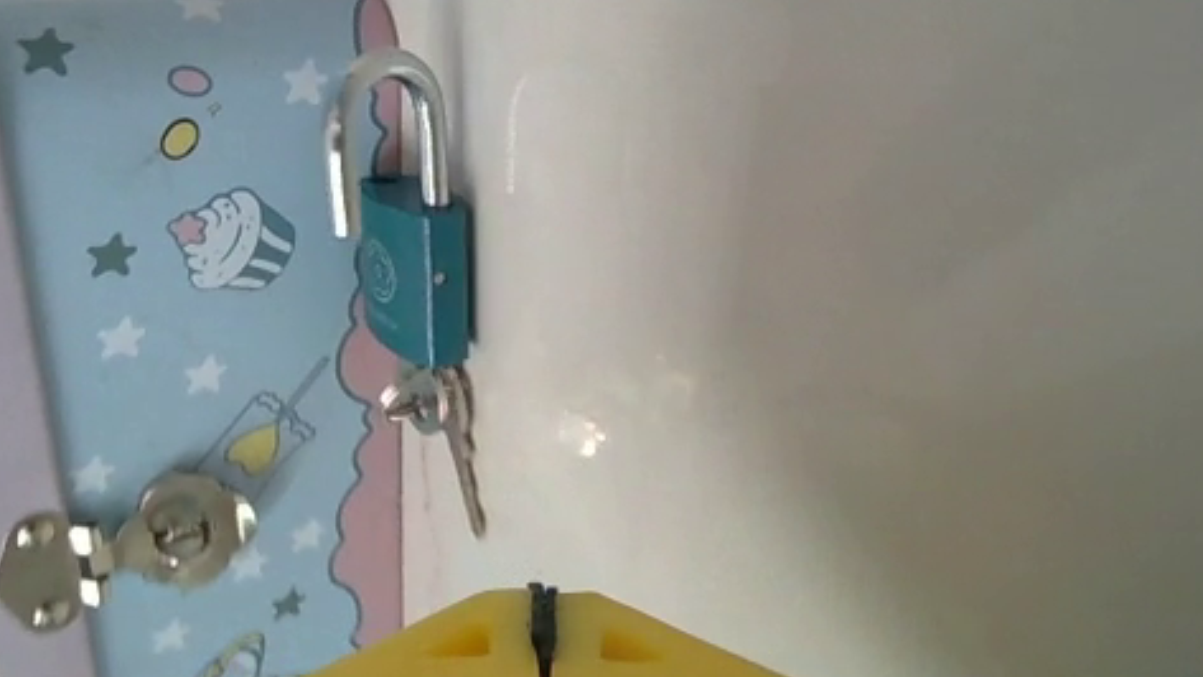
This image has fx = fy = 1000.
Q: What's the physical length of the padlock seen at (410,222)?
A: Approx. 4.8cm.
